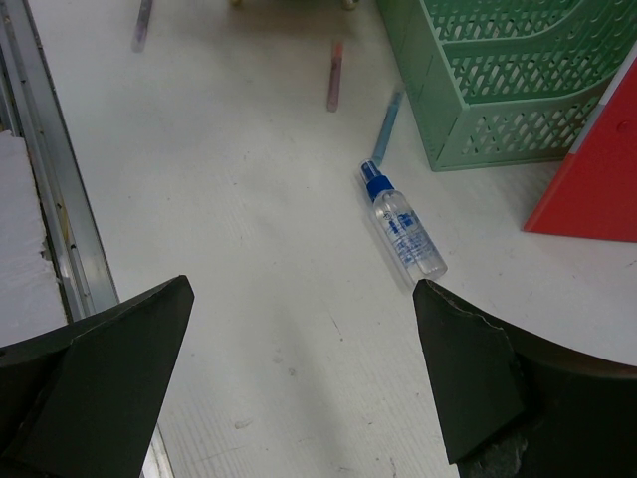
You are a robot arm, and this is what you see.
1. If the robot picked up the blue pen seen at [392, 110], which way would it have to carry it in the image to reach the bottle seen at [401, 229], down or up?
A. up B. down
B. down
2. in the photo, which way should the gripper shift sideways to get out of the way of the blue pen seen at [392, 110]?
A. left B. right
A. left
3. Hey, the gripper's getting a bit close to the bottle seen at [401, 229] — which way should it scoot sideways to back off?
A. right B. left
B. left
